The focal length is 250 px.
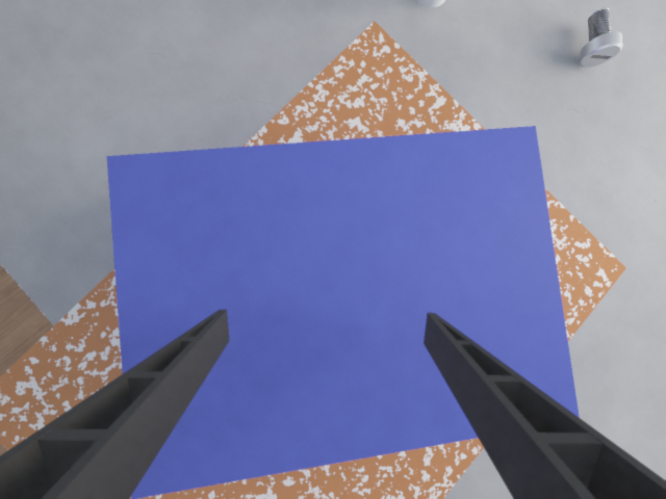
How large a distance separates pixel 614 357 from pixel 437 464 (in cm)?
16.2

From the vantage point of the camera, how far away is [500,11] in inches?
8.03

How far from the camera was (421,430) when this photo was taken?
0.126 meters

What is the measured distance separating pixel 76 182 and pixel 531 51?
1.175ft

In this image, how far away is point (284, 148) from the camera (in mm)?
128

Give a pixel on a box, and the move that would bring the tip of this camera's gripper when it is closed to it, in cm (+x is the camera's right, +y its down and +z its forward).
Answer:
(334,290), offset (0.3, -1.3, 1.6)

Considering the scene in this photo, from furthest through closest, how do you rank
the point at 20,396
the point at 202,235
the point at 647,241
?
the point at 647,241 > the point at 20,396 > the point at 202,235

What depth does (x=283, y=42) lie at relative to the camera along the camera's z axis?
0.619 feet

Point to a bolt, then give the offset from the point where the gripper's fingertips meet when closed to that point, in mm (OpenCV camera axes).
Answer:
(600, 41), offset (204, -191, 78)

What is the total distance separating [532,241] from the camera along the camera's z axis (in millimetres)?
136

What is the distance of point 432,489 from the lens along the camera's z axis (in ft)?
0.588

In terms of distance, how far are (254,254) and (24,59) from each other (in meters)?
0.226

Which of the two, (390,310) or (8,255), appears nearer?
(390,310)

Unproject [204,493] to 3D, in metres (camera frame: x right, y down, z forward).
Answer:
(-0.086, 0.163, 0.168)

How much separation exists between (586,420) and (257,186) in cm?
29.0

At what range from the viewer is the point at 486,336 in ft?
0.431

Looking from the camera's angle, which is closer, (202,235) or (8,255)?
(202,235)

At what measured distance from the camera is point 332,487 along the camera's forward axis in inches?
6.85

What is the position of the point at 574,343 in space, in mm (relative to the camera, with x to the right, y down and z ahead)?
(187, 73, 194)
